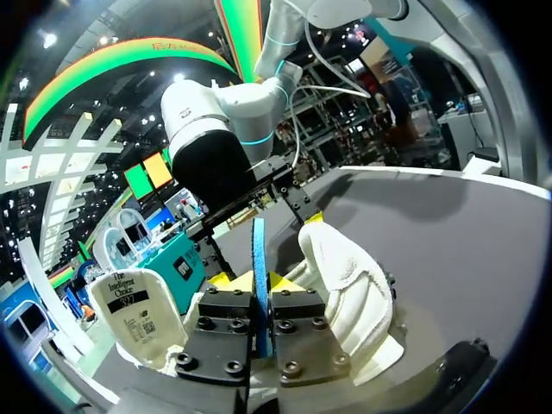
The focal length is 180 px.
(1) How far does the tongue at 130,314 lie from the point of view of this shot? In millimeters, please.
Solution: Roughly 85 mm
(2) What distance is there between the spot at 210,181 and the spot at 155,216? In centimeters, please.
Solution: Roughly 728.9 cm
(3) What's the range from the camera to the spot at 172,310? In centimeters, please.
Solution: Roughly 10.6 cm
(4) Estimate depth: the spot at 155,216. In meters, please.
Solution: Roughly 6.024 m
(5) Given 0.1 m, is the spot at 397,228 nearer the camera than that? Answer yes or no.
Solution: No
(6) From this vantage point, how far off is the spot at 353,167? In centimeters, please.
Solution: Roughly 70.0 cm
